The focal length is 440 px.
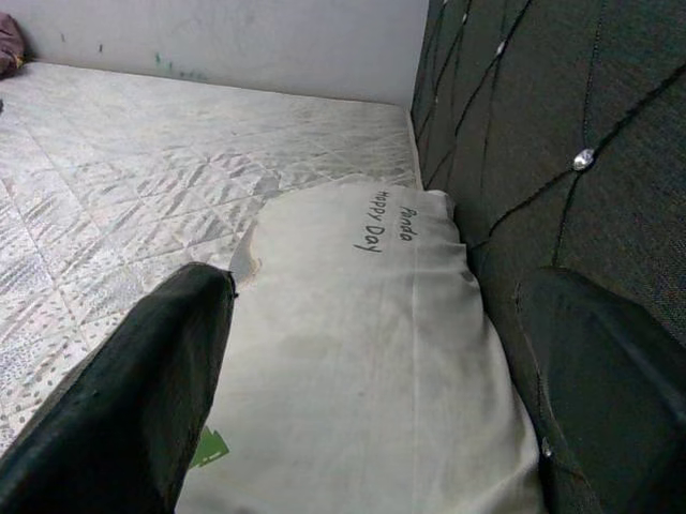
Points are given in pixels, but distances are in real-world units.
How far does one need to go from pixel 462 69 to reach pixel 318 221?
404mm

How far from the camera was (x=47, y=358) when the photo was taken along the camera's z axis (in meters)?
0.550

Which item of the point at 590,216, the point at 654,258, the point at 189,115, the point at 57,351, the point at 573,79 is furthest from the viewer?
the point at 189,115

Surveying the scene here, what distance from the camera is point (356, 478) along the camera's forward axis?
303 millimetres

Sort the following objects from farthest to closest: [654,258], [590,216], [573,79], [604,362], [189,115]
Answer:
1. [189,115]
2. [573,79]
3. [590,216]
4. [654,258]
5. [604,362]

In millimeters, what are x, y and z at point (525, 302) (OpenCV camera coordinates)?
(42, 11, 103)

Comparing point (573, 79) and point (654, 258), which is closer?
point (654, 258)

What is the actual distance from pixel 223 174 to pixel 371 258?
59.5 cm

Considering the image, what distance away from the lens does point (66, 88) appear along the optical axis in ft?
4.224

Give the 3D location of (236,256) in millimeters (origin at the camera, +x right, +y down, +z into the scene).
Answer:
(-148, 4, 602)

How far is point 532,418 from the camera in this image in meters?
0.349

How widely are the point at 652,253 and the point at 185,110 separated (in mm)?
1227

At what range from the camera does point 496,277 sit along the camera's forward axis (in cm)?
47.3

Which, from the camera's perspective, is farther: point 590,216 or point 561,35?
point 561,35

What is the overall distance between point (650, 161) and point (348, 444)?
0.269 m

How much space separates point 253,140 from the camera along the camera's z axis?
1103mm

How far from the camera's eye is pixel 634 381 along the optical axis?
0.066 m

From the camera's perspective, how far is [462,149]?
0.679 metres

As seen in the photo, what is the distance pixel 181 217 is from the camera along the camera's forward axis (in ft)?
2.676

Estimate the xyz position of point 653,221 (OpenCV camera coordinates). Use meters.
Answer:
(0.173, -0.018, 0.246)

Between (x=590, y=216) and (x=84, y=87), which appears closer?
(x=590, y=216)

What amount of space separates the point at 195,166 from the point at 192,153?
6.5 cm

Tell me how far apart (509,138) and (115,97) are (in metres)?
1.198
